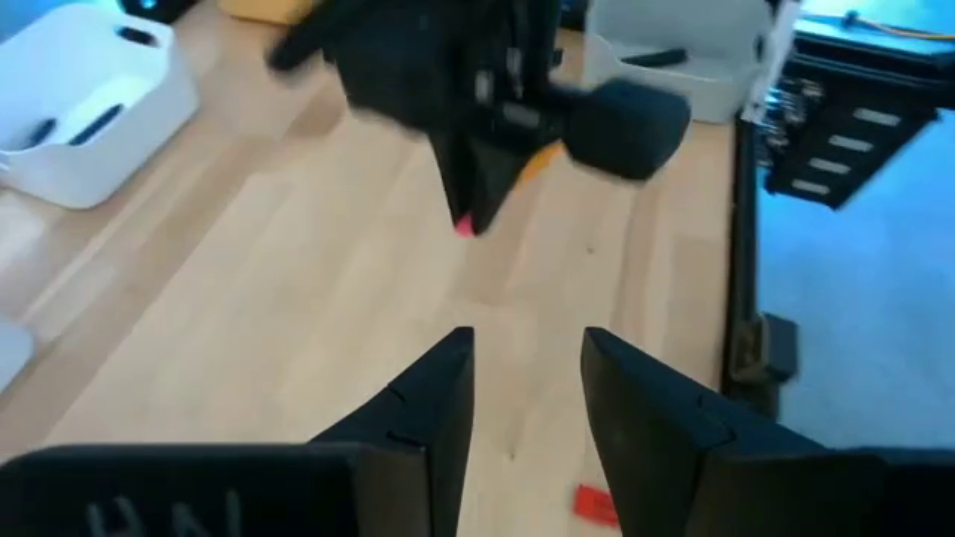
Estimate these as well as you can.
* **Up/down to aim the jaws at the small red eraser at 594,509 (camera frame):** down
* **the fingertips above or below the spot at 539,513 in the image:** above
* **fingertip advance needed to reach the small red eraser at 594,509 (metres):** 0.160
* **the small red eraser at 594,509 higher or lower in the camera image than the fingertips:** lower
